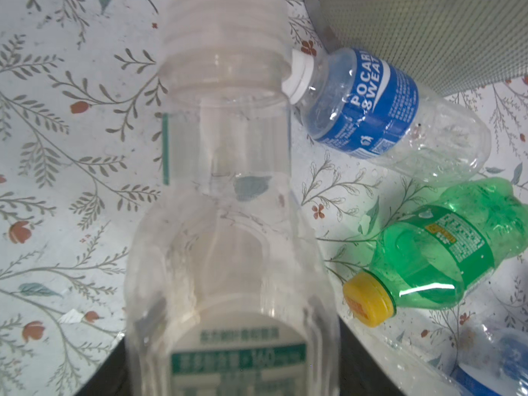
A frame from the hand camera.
Operator: Length of the green bottle at (438, 251)?
Options: 4.5 cm | 2.5 cm | 14.9 cm | 8.2 cm
Robot: 14.9 cm
Operator: Report the depth value at the Pocari Sweat bottle at (377, 116).
Options: 7.7 cm | 15.3 cm
Robot: 15.3 cm
